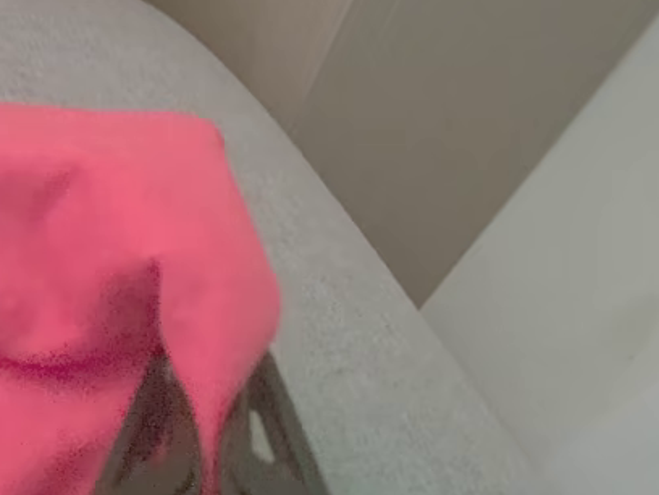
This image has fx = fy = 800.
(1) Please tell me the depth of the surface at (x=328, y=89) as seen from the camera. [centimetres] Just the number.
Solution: 40.2
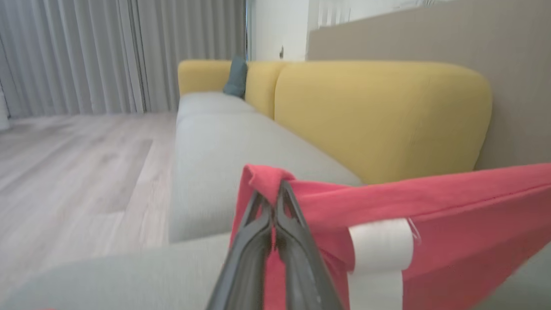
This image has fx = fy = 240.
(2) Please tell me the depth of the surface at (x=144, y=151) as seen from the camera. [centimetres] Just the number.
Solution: 192.0
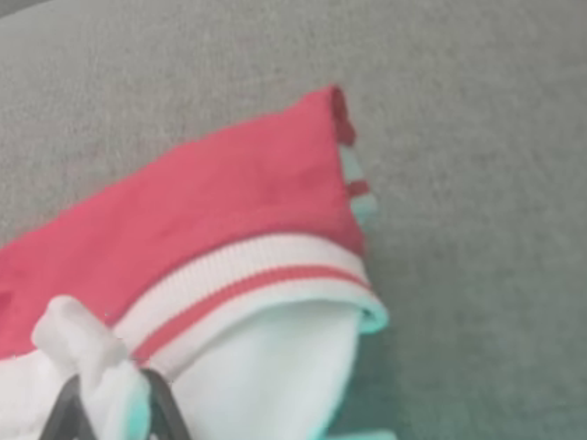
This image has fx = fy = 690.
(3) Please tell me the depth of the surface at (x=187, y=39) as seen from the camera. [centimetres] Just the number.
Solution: 26.4
